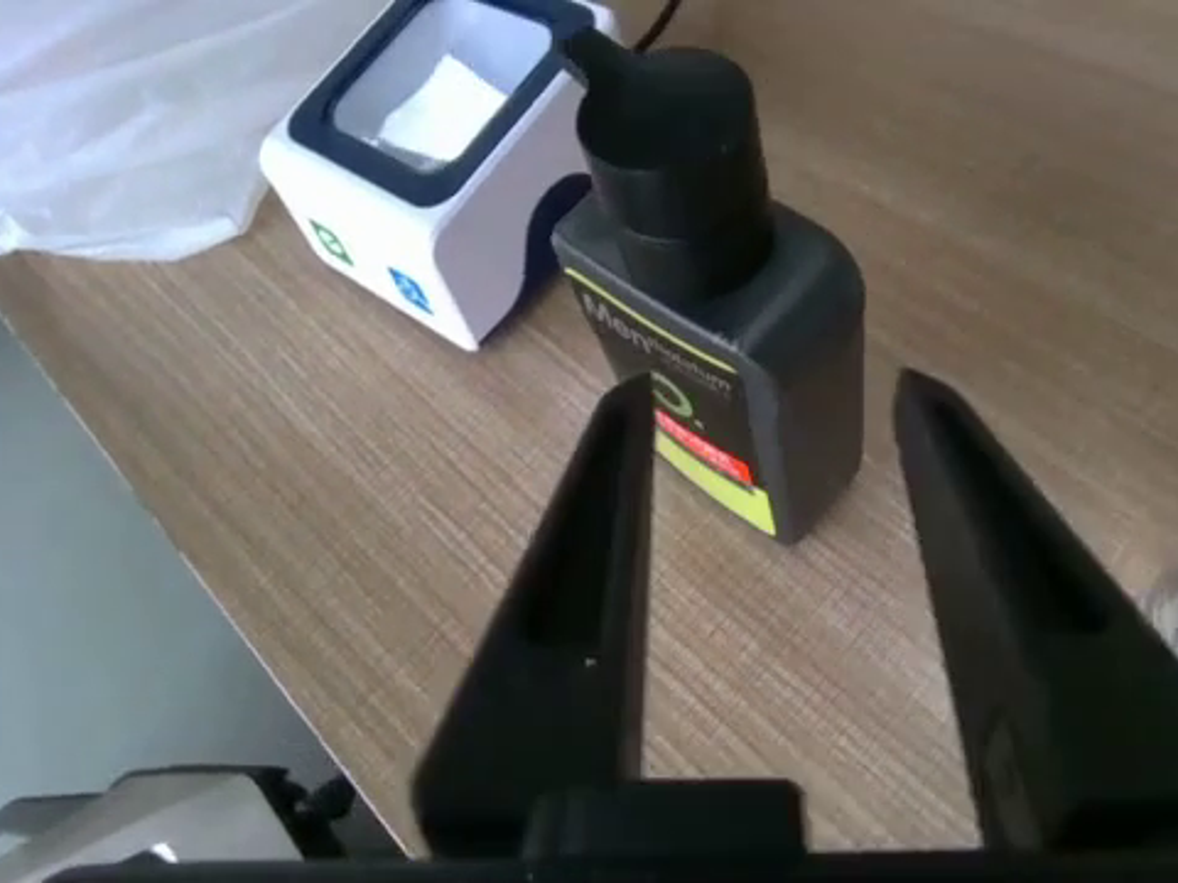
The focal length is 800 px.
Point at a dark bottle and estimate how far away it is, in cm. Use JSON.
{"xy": [717, 283], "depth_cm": 15.5}
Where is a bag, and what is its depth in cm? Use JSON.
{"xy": [106, 101], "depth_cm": 29.0}
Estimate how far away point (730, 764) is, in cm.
21.2
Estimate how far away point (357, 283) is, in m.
0.313
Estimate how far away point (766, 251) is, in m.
0.159
